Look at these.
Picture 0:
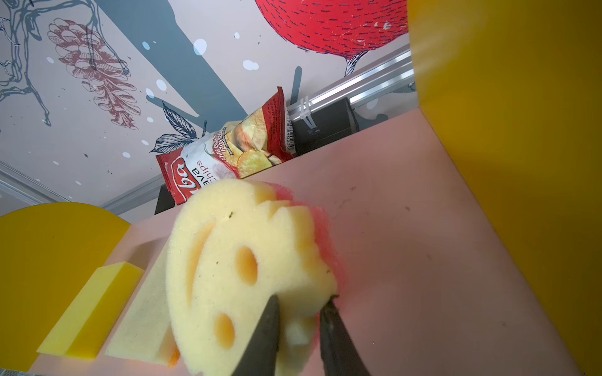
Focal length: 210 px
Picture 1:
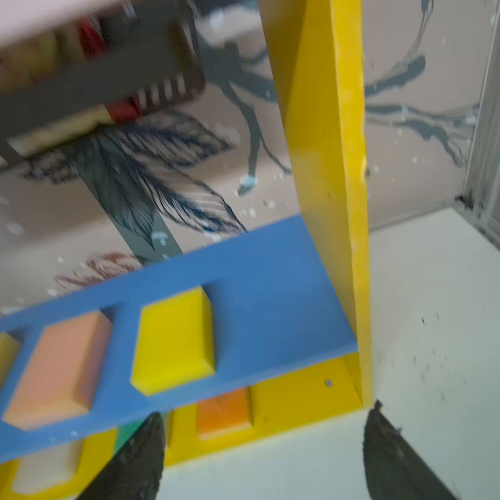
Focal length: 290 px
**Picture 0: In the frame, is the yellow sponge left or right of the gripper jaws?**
left

